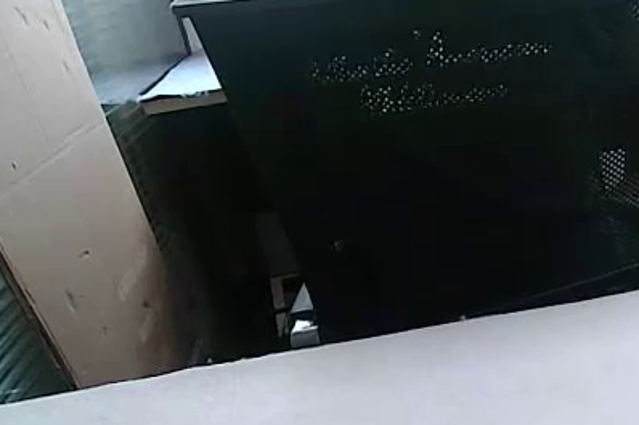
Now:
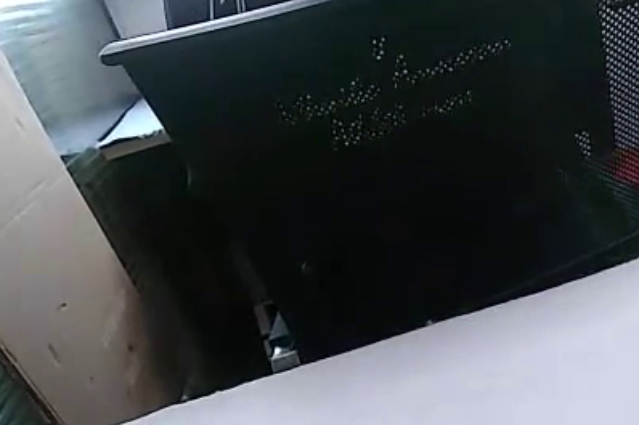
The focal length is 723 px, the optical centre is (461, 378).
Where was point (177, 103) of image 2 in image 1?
[238, 65]
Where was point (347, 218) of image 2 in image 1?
[387, 204]
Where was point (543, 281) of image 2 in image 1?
[572, 291]
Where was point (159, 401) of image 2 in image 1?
[169, 361]
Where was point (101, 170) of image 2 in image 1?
[139, 124]
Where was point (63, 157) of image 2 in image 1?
[103, 106]
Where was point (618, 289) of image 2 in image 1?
out of view
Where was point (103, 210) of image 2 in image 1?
[136, 164]
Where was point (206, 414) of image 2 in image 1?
[227, 381]
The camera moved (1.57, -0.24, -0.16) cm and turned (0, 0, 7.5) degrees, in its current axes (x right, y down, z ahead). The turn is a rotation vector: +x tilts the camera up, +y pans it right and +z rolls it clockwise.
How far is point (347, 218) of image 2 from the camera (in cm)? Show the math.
Same point in image 1: (387, 204)
Lens distortion: small
With the camera's turn undone = (387, 204) rotated by (0, 0, -7.5) degrees = (365, 215)
Shift in x = 365 - 347 = 18 px
Pixels from centre = 365 - 461 = -96 px
Depth = (focal length * move right - pixels from centre * move ahead) / shift = (723 * 1.57 - (-96) * (-0.16)) / 18 = (1135.11 - 15.36) / 18 = 1119.75 / 18 = 62.2 cm
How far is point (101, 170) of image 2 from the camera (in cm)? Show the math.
Same point in image 1: (139, 124)
Lens distortion: small
With the camera's turn undone = (139, 124) rotated by (0, 0, -7.5) degrees = (109, 168)
Shift in x = 109 - 101 = 8 px, too small to triangulate
Estimated depth ≈ 146.8 cm
